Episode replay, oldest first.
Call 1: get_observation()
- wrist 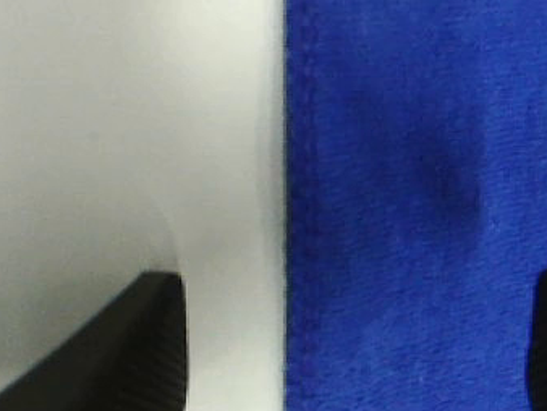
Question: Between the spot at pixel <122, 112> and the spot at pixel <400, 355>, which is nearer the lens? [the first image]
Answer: the spot at pixel <122, 112>

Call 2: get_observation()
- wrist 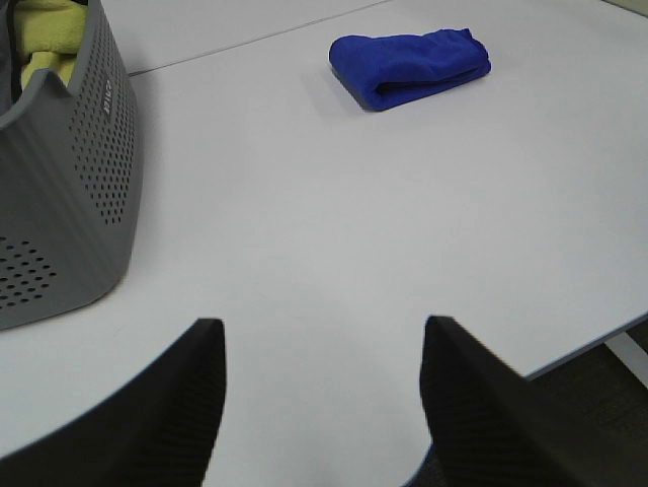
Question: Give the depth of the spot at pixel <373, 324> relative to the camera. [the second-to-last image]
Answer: 14.3 cm

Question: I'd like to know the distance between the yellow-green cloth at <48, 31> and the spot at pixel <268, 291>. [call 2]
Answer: 31.9 cm

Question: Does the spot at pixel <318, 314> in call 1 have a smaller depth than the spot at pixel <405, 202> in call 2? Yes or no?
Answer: yes

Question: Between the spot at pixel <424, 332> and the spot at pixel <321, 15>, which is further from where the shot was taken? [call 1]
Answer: the spot at pixel <424, 332>

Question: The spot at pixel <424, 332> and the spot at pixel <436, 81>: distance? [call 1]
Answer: 4.7 cm

